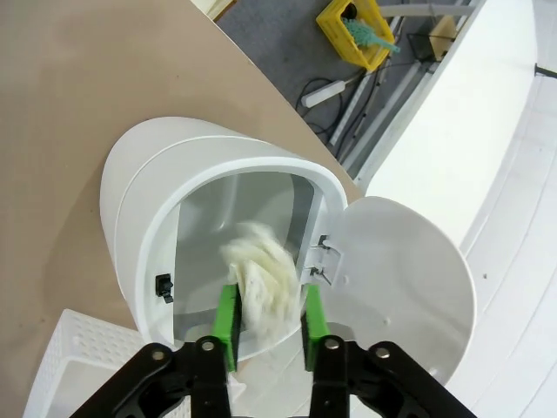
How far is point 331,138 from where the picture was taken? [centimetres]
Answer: Around 161.6cm
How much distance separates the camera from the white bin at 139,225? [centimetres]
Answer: Around 12.9cm
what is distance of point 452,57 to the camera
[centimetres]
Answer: Around 47.8cm
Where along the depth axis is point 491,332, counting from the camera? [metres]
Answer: Around 1.022m
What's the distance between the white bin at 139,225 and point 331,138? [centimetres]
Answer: Around 158.0cm
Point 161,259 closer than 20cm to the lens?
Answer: Yes
